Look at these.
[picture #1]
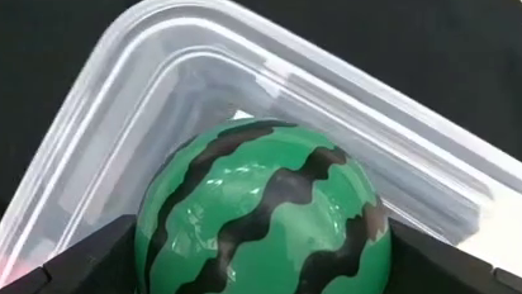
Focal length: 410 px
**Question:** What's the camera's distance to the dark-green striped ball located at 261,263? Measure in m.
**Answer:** 0.078 m

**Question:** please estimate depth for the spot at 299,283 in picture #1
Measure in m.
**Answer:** 0.078 m

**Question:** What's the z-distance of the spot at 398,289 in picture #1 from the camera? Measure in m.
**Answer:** 0.093 m

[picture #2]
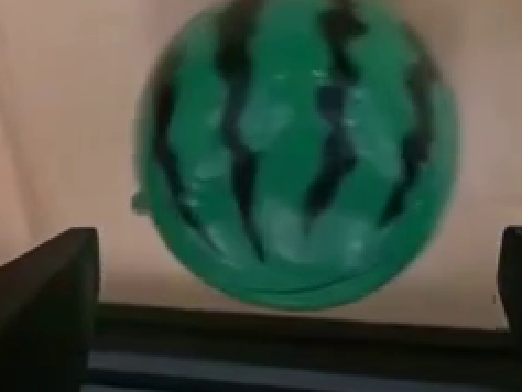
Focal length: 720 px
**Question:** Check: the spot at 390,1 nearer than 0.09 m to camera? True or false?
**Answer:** False

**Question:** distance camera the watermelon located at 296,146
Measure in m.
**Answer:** 0.106 m

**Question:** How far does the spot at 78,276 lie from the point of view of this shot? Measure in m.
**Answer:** 0.094 m

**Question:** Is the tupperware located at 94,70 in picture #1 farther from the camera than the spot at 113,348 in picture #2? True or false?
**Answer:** False

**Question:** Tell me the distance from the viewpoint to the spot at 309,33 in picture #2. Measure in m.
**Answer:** 0.110 m

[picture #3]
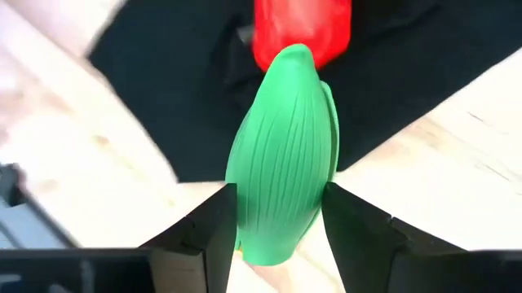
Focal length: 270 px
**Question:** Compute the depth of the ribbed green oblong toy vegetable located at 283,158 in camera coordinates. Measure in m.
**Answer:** 0.094 m

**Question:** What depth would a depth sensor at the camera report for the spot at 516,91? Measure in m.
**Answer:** 0.152 m

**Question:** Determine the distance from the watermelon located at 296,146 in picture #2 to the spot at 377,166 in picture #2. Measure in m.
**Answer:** 0.013 m

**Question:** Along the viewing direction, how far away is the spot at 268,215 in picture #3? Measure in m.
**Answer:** 0.103 m

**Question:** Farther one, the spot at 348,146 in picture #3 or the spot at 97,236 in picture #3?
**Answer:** The spot at 97,236 in picture #3

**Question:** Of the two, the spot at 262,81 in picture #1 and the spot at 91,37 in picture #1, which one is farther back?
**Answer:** The spot at 91,37 in picture #1

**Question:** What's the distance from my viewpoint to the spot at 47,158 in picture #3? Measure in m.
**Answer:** 0.314 m

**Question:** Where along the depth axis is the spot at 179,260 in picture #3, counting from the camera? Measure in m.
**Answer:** 0.045 m

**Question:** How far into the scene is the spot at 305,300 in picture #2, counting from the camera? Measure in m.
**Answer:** 0.116 m

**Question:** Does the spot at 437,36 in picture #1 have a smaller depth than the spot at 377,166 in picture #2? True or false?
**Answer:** False

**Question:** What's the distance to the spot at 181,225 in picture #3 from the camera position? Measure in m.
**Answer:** 0.069 m

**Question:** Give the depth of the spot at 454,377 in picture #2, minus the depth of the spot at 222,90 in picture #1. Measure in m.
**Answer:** 0.055 m

